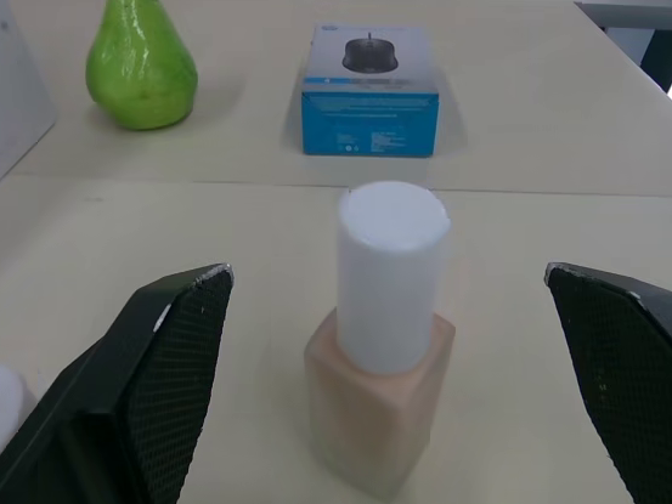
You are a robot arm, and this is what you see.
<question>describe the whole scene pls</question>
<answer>A squarish, beige-pink bottle with a tall white cap stands on a pale tabletop between two dark gripper fingers. Behind it are a blue and white box with a dark round object pictured on top, and a shiny green pear-shaped object. Parts of some white objects show at the left edge.</answer>
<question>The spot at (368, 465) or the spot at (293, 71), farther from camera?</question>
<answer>The spot at (293, 71).</answer>
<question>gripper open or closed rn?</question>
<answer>The gripper is open, with its two fingers spread well apart.</answer>
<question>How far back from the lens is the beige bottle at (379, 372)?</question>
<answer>12.2 cm.</answer>
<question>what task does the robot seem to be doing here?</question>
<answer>It looks to be lining up to grasp the bottle with the white cap.</answer>
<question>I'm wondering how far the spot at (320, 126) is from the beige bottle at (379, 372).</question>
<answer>20.1 cm.</answer>
